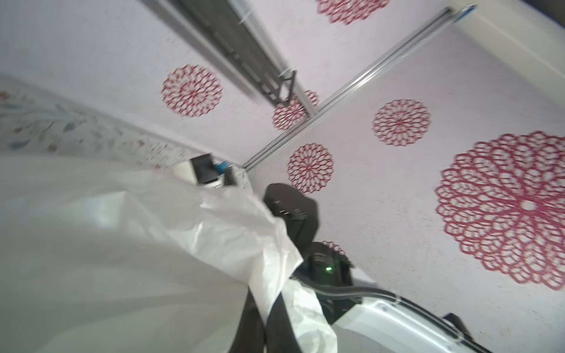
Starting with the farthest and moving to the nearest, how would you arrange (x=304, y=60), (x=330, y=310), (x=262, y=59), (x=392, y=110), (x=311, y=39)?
1. (x=392, y=110)
2. (x=304, y=60)
3. (x=311, y=39)
4. (x=262, y=59)
5. (x=330, y=310)

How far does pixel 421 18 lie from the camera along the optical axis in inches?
25.55

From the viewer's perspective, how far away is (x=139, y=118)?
0.569m

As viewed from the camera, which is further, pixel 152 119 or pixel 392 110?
pixel 392 110

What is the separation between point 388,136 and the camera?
0.706 metres

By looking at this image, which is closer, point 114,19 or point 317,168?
point 114,19

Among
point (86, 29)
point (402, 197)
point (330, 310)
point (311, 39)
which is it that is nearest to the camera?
point (330, 310)

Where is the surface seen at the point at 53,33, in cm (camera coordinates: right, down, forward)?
(-38.5, -24.2, 35.8)

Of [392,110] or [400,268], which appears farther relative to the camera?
[392,110]

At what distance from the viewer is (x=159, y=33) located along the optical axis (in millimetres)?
424

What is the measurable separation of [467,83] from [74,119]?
1065 millimetres

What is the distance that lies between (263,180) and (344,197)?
0.393 m

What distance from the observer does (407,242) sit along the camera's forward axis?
2.084 ft

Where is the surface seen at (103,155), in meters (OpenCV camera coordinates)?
(-0.359, -0.041, 0.439)

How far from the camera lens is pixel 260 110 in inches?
29.04

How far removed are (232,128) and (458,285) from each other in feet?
2.766

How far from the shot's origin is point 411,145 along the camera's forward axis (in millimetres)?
666

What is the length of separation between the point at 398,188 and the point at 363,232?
187 millimetres

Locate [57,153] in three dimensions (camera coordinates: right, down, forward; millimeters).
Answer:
(-394, -39, 374)

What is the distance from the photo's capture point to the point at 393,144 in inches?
27.34

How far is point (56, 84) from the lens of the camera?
421 millimetres

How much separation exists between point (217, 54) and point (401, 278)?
2.720 feet

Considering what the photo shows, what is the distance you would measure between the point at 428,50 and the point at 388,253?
66.3 cm
